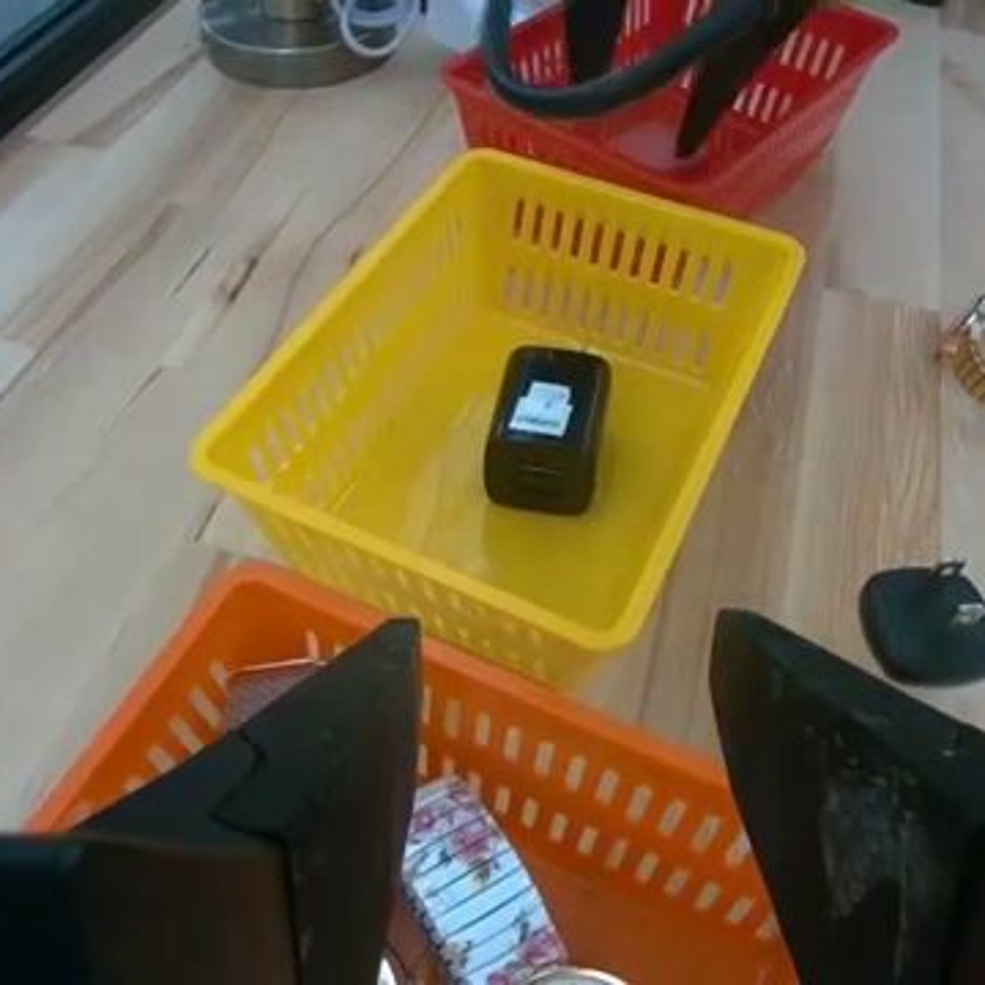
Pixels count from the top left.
- How far does the yellow basket at 329,411 sit to either side of the jaws?
- 5.8 centimeters to the left
- How far does the orange basket at 518,753 sit to either side of the jaws?
- 0.6 centimeters to the left
- Along the approach axis only, how far from the fingertips to the orange basket at 518,753?
- 5.8 centimeters
- Is the yellow basket at 329,411 beyond where the jaws end up after a 40 centimeters advance along their pointing direction? Write 1 for yes and 0 for no.
- 0
